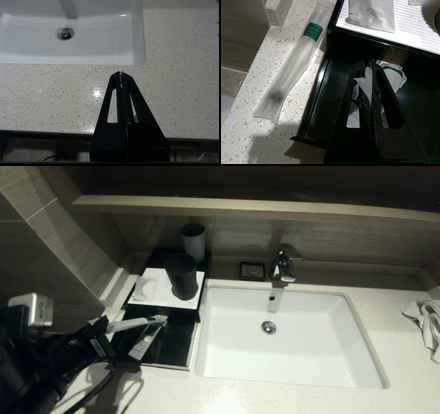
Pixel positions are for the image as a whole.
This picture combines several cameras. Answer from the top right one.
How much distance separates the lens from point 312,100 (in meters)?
0.259

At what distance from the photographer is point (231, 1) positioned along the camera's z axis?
28.8 centimetres

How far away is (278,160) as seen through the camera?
0.249 meters

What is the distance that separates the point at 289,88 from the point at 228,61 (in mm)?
362

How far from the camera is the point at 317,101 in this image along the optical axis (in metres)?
0.267

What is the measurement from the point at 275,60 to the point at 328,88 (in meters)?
0.094

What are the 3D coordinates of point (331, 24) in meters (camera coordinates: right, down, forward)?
(0.002, -0.075, 0.248)

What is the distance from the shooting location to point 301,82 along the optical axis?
0.947 ft

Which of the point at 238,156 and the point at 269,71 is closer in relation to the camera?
the point at 238,156

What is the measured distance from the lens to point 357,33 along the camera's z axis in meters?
0.244

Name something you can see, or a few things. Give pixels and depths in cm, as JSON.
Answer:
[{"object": "green label", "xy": [313, 31], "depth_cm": 30.2}, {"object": "counter", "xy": [248, 134], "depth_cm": 25.9}]

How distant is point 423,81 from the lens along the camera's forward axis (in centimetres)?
27.6

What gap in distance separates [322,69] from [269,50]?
0.333 feet

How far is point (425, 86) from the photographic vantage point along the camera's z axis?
27.4cm

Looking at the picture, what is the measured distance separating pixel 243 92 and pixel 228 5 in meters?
0.133

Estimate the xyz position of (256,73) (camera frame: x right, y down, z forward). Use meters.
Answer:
(-0.105, -0.012, 0.291)

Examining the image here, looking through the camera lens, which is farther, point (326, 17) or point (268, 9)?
point (326, 17)

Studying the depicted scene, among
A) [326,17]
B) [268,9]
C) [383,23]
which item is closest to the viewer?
[383,23]
